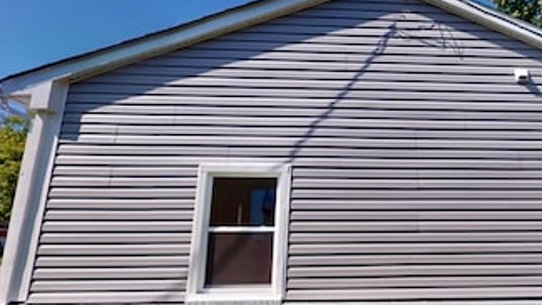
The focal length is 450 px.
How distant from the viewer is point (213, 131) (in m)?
5.53

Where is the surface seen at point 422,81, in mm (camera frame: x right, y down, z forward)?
(1896, -896, 5375)

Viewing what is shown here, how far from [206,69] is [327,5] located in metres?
1.72

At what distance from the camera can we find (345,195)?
16.8ft

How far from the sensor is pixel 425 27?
5.57 meters

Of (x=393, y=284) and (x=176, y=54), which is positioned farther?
(x=176, y=54)

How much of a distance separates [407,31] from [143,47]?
321 cm

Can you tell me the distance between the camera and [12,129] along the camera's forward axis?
36521 millimetres

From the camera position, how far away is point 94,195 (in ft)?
18.1

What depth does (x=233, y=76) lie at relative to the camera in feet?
18.7

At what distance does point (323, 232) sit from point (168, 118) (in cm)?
224

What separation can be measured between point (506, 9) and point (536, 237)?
47.1ft

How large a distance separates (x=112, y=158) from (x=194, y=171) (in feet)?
3.02

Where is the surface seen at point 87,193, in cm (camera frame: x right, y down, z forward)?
(-191, 44, 553)

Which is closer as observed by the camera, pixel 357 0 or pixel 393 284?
pixel 393 284

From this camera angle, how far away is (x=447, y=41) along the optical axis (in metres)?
5.47

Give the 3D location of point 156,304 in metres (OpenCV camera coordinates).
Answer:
(-1.13, 1.58, 5.15)

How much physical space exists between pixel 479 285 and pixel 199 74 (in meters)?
4.09

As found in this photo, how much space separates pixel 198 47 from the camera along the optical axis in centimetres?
585

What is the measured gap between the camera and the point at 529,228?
469 cm
